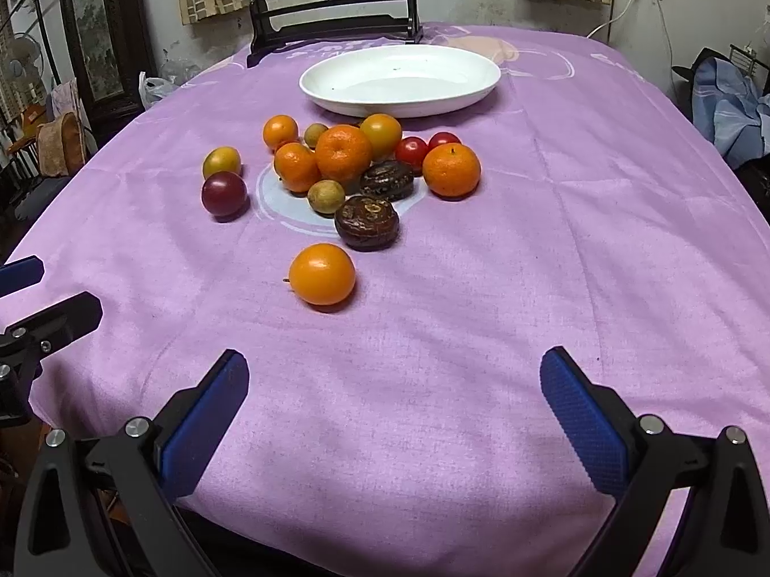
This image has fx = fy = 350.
Operator: Along the camera's axes, how far is it from the purple cloth located at <572, 250> to the wrinkled dark fruit located at <366, 222> in each of left/right, up/down and forward/back?
1) 14 centimetres left, 2 centimetres up and 1 centimetre forward
2) 14 centimetres right, 2 centimetres up and 1 centimetre forward
Robot: 1)
Operator: if the fingers only open to 6.7 centimetres, is the wrinkled dark fruit located at <366, 222> narrow enough for them?
1) Yes
2) No
Robot: 1)
Operator: Would a person carrying the purple cloth located at <572, 250> over to the lone orange located at <321, 274> have to move it toward the right or the left side of the photo?
1) right
2) left
Robot: 2)
